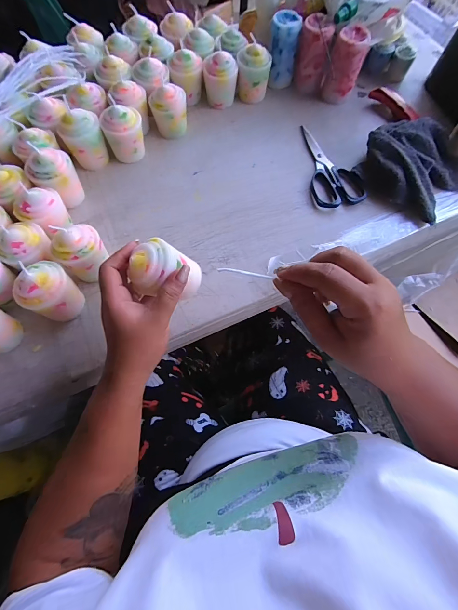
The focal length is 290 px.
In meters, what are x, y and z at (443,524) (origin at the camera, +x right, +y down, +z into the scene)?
(0.127, 0.130, 0.173)

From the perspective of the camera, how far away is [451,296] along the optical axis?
492mm

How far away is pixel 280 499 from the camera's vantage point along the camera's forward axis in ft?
0.698

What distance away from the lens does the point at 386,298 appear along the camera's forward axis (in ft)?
0.650

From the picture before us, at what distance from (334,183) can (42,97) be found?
44.3 centimetres

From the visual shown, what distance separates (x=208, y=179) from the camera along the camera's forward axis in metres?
0.462

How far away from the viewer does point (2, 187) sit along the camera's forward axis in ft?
1.228

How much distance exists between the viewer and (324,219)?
0.436 metres

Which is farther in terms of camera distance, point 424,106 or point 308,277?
point 424,106

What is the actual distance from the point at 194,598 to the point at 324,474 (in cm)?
11.7

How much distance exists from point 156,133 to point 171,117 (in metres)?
0.055

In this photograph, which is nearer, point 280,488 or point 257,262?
point 280,488

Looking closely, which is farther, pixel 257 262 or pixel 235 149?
pixel 235 149

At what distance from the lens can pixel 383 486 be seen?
20.3 cm

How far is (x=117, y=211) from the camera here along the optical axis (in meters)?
0.435

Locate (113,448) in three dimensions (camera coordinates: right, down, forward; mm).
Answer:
(-109, 135, 275)

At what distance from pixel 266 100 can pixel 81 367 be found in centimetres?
55.1

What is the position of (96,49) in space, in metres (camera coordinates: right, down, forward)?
(-0.215, -0.414, 0.474)

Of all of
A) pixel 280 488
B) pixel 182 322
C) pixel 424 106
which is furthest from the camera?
pixel 424 106

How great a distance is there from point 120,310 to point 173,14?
550 millimetres

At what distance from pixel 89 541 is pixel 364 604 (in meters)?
0.226

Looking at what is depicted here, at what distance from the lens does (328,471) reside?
0.227 metres

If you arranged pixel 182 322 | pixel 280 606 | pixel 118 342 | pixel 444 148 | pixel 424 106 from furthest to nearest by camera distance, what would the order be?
1. pixel 424 106
2. pixel 444 148
3. pixel 182 322
4. pixel 118 342
5. pixel 280 606
